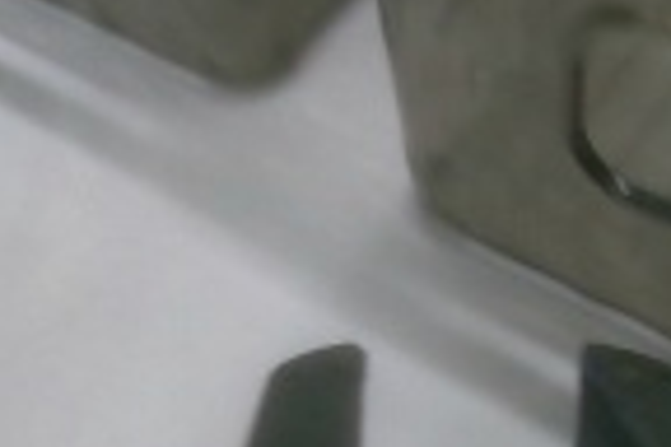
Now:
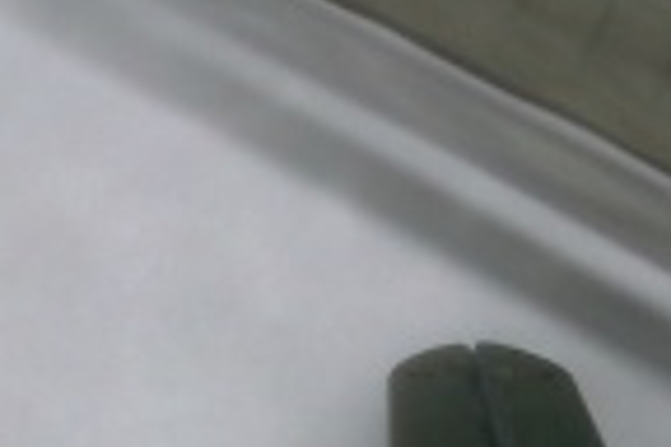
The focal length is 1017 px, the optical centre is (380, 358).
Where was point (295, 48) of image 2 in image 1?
[560, 336]
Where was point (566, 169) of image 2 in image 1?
out of view
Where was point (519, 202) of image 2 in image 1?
out of view
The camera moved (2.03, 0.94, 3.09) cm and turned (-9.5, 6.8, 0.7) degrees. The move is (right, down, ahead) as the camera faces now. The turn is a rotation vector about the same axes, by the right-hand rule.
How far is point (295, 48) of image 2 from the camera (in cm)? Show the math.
In image 1: (560, 336)
Lens distortion: small
Without the rotation = (560, 336) rotated by (9.5, -6.8, -0.7) degrees = (438, 165)
Parallax in x = 438 - 295 = 143 px
Pixels from centre = 438 - 380 = 58 px
Depth = (focal length · move right - pixels from centre · move ahead) / parallax = (1017 · 2.03 - 58 · 3.09) / 143 = (2064.51 - 179.22) / 143 = 1885.29 / 143 = 13.2 cm
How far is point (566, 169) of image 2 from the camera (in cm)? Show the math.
In image 1: out of view, so can't triangulate
Estimated depth ≈ 12.5 cm
